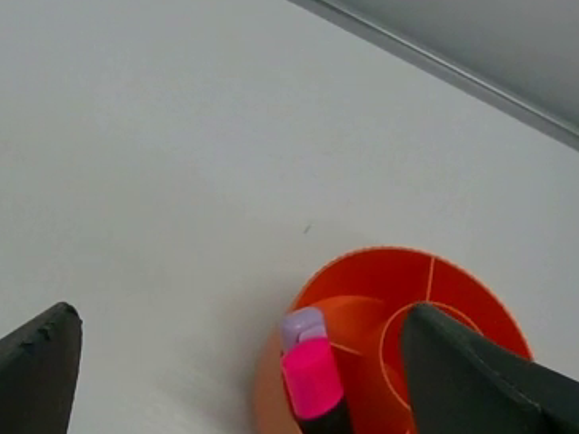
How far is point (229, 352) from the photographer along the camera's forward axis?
0.404 metres

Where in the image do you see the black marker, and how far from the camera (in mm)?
[325, 422], 300 mm

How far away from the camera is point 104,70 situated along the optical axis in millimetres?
484

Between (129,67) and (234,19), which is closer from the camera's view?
(129,67)

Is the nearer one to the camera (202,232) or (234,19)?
(202,232)

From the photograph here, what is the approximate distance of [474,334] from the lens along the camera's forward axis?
12.2cm

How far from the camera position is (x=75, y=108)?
0.459 meters

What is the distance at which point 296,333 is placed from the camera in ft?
0.996

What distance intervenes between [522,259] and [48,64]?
0.402 metres

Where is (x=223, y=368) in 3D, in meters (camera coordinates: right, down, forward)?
(-0.043, 0.097, 0.398)

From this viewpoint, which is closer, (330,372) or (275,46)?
(330,372)

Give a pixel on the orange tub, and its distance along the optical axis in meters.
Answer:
(282, 433), 0.323 meters

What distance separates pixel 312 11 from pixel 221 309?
324 millimetres

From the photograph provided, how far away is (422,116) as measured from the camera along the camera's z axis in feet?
1.810

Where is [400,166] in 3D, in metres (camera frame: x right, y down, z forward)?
(0.090, -0.041, 0.519)

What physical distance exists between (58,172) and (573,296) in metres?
0.402

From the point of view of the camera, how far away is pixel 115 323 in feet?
1.285

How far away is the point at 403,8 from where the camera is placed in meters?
0.617

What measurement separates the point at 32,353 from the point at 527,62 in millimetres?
594
